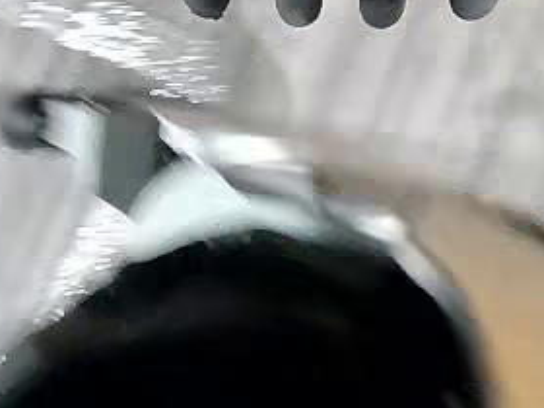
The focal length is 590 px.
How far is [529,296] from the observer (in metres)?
0.111

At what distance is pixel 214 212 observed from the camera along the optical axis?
16.9 centimetres

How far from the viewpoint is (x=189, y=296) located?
14.1 cm

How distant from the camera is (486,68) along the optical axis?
573mm

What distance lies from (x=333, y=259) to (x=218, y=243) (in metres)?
0.031

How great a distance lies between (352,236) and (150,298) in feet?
0.159

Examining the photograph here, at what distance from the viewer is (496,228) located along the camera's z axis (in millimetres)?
136

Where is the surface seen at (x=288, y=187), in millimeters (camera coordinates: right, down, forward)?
(5, -5, 157)

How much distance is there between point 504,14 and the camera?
1.852 feet

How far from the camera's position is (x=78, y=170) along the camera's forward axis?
607 mm

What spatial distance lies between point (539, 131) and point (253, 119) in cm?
29.7

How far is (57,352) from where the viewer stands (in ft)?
0.414

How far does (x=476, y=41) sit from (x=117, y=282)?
1.706 feet

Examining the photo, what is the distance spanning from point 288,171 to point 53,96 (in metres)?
0.491

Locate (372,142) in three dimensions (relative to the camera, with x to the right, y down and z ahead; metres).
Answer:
(0.102, -0.062, 0.584)

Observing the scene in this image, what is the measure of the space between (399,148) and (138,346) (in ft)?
1.613

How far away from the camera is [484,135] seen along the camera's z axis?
23.01 inches

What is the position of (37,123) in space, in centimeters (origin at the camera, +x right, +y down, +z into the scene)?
(-22.7, -8.1, 59.5)
